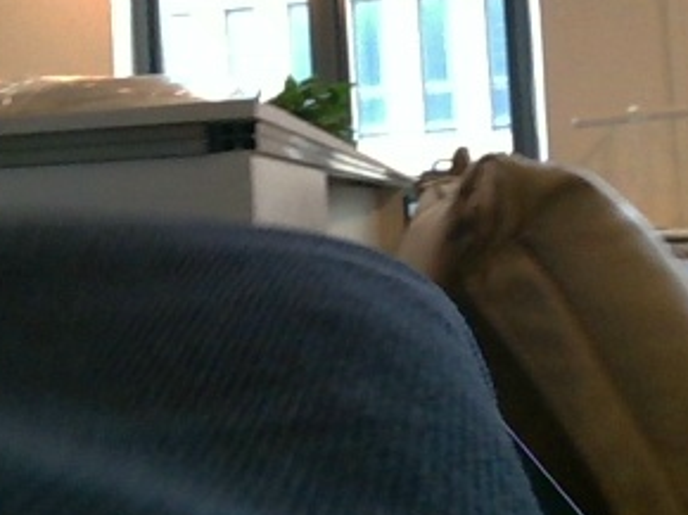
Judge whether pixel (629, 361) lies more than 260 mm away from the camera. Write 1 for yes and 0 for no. 1
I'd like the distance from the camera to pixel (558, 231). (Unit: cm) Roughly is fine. 56
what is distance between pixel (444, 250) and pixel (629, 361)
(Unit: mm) 121
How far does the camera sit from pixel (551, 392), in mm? 541
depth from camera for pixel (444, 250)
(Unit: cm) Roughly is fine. 56
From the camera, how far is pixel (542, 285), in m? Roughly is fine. 0.55
